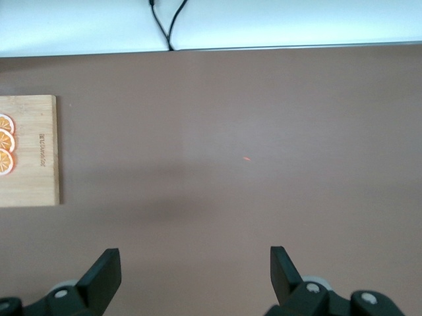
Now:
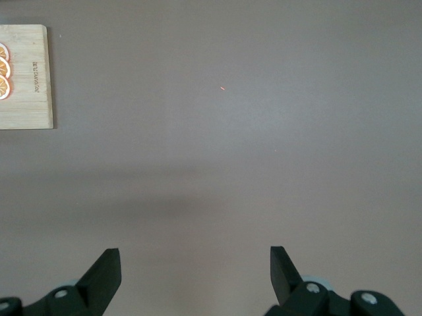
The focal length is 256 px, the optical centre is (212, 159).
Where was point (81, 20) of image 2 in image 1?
[93, 88]
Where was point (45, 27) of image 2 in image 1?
[54, 97]
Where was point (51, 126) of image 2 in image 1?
[57, 203]
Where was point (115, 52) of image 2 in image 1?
[130, 121]
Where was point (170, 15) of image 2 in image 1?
[189, 82]
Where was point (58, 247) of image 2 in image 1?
out of view
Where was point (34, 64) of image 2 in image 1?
[41, 136]
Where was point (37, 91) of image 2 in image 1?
[43, 165]
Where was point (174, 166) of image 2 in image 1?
[194, 245]
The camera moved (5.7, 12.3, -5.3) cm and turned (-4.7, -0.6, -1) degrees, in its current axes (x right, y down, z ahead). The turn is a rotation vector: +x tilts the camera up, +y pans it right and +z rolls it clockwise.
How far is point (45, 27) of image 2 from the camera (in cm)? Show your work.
Same point in image 1: (54, 97)
Lens distortion: small
Corrected for the turn = (54, 97) rotated by (4.7, 0.6, 1) degrees = (55, 72)
Disparity in y = 72 - 27 = 45 px
Pixels from centre = 72 - 159 = -87 px
Depth = (focal length * move down - pixels from centre * move ahead) / disparity = (256 * 12.3 - (-87) * (-5.3)) / 45 = (3148.8 - 461.1) / 45 = 2687.7 / 45 = 59.7 cm
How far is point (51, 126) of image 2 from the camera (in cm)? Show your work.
Same point in image 1: (57, 203)
Lens distortion: small
Corrected for the turn = (57, 203) rotated by (4.7, 0.6, 1) degrees = (62, 179)
Disparity in y = 179 - 126 = 53 px
Pixels from centre = 179 - 159 = 20 px
Depth = (focal length * move down - pixels from centre * move ahead) / disparity = (256 * 12.3 - 20 * (-5.3)) / 53 = (3148.8 - (-106)) / 53 = 3254.8 / 53 = 61.4 cm
